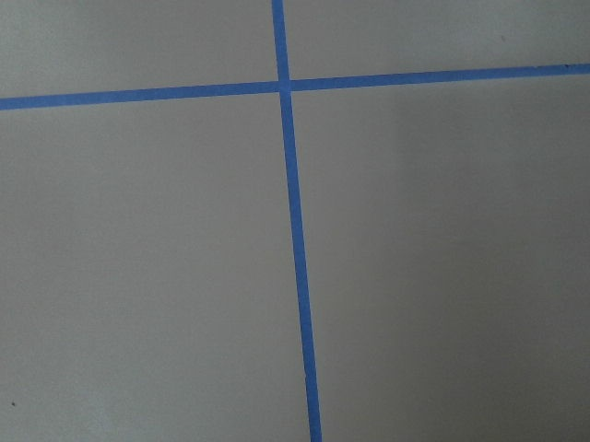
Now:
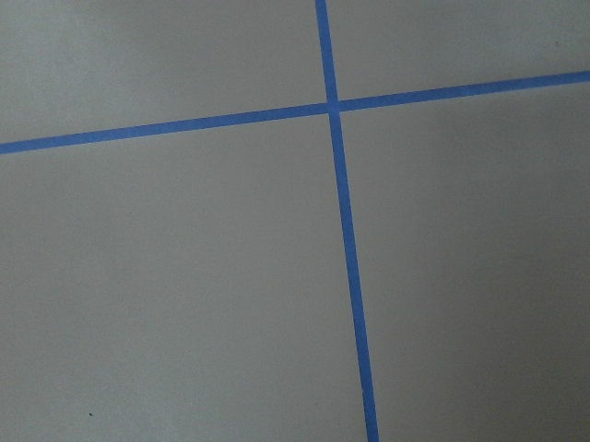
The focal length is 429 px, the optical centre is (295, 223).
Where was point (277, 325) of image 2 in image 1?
[220, 309]
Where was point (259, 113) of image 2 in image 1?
[207, 88]
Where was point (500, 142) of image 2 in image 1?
[446, 131]
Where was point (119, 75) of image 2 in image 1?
[54, 38]
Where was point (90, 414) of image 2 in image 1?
[13, 404]
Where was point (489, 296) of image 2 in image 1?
[431, 282]
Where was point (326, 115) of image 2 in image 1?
[277, 94]
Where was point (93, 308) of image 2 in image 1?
[18, 290]
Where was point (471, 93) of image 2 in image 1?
[421, 81]
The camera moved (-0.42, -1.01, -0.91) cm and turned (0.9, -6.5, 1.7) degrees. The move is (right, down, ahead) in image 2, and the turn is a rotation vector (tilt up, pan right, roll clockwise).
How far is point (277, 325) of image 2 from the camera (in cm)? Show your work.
Match in image 1: (220, 309)
Lens distortion: small
Corrected for the turn = (220, 309) rotated by (-0.9, 6.5, -1.7) degrees = (272, 316)
Shift in y = 316 - 325 = -9 px, too small to triangulate
Estimated depth ≈ 38.4 cm
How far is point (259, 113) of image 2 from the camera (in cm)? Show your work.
Match in image 1: (207, 88)
Lens distortion: small
Corrected for the turn = (207, 88) rotated by (-0.9, 6.5, -1.7) degrees = (253, 99)
Shift in y = 99 - 113 = -14 px
Pixels from centre = 99 - 223 = -124 px
Depth = (focal length × move down - pixels from centre × move ahead) / shift = (429 × (-1.01) - (-124) × (-0.91)) / (-14) = (-433.29 - 112.84) / (-14) = -546.13 / (-14) = 39.0 cm
